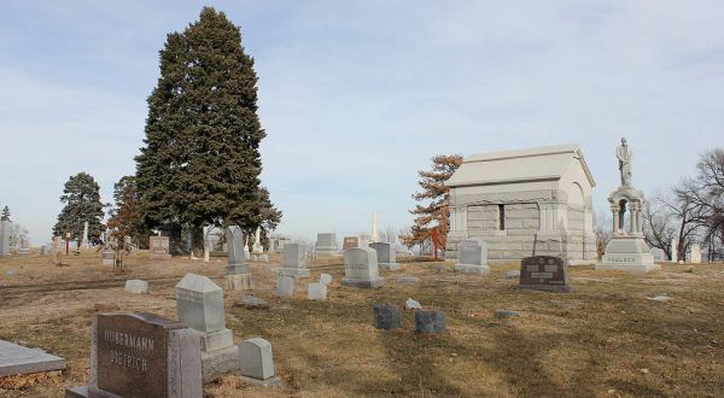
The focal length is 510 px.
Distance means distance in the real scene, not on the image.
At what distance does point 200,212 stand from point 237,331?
22115 mm

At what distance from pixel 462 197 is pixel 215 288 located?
916 inches

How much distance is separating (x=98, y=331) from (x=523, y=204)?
971 inches

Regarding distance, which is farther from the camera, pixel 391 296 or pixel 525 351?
pixel 391 296

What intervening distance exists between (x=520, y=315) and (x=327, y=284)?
7617mm

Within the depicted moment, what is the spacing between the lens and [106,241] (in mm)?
24844

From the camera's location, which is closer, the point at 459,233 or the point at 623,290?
the point at 623,290

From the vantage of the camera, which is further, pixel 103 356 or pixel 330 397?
pixel 330 397

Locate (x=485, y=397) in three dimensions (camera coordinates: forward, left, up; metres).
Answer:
(6.64, -1.62, -2.59)

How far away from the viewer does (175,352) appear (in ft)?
15.7

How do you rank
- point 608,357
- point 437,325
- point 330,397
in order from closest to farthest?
point 330,397, point 608,357, point 437,325

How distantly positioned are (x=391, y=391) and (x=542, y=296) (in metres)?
9.30

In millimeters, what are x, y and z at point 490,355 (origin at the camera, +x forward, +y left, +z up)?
(8469, -2143, -2606)

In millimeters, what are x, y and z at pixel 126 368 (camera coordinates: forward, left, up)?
(5230, 2430, -1746)

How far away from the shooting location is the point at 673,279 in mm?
18969

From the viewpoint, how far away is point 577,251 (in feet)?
88.7

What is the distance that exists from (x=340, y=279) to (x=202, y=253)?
15305 mm

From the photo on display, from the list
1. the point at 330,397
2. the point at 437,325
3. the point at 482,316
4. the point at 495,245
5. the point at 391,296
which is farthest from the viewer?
the point at 495,245

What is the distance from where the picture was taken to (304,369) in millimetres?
7781

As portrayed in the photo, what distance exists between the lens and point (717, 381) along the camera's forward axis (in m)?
7.00

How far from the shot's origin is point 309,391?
6.83 m

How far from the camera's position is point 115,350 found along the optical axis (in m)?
5.35

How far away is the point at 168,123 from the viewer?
31578 mm
